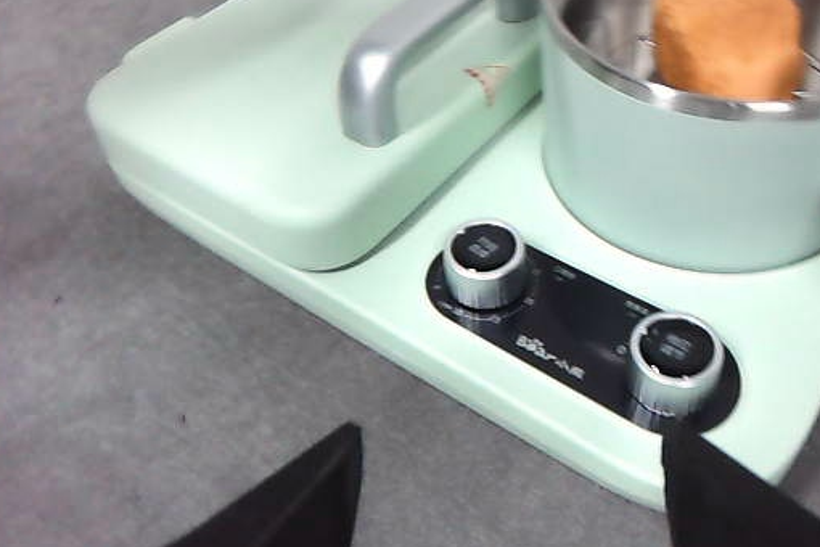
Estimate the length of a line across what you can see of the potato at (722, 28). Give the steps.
Physical size ≈ 5.7 cm
Edge pixels: (651, 28), (799, 28)
Size in the image = 799 - 651 = 148 px
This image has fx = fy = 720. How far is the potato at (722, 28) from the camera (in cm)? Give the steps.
Depth = focal length × physical size / size in the image = 720 × 5.7 / 148 = 27.7 cm
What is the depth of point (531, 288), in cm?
29.7
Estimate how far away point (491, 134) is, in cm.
35.2
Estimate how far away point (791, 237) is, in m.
0.286
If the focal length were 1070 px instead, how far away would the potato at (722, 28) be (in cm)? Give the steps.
Depth = focal length × physical size / size in the image = 1070 × 5.7 / 148 = 41.2 cm
